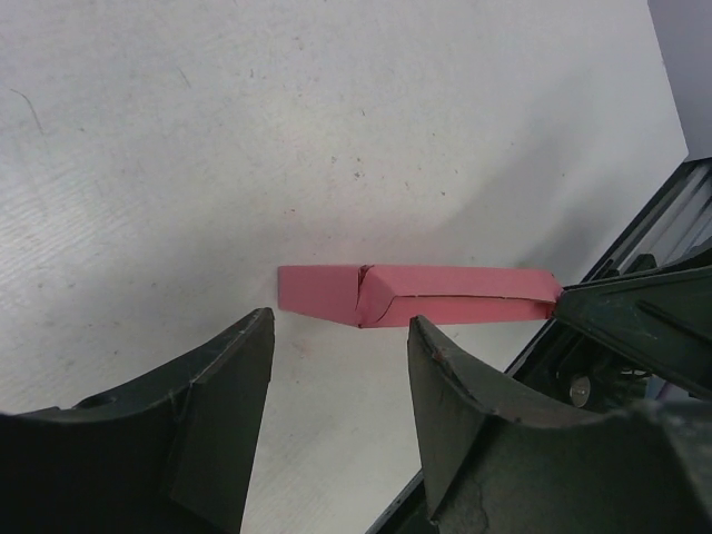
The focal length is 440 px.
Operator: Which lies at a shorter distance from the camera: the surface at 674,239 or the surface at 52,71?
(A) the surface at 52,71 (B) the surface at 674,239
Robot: A
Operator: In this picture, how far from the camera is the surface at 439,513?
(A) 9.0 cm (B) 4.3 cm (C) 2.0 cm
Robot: A
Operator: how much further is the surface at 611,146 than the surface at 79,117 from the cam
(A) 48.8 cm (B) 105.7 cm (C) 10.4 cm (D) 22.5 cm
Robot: D
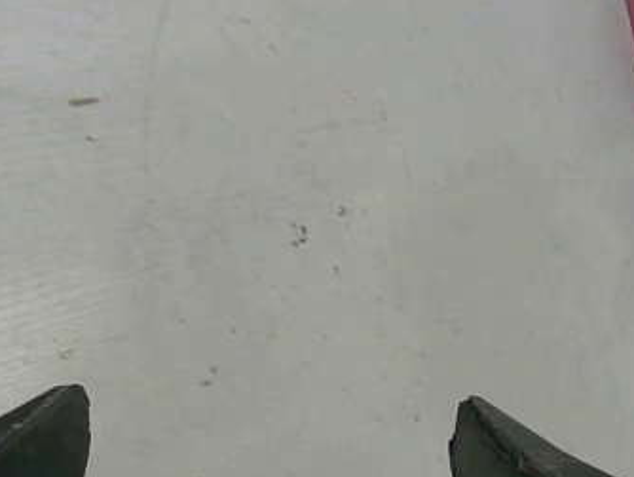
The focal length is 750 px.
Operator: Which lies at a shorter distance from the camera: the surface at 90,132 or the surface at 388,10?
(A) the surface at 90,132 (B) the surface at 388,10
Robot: A
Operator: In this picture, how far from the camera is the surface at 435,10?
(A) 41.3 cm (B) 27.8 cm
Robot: A
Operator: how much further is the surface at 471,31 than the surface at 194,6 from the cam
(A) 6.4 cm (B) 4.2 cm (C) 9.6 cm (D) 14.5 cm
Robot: A
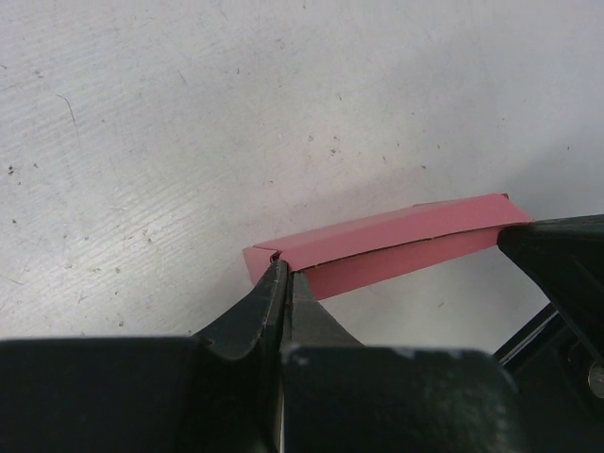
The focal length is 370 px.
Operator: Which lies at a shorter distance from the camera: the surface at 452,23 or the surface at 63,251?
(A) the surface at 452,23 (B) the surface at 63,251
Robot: B
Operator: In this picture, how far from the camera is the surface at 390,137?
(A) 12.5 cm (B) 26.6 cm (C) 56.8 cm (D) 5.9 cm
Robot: B
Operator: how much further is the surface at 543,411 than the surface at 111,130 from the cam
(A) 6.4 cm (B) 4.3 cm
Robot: A
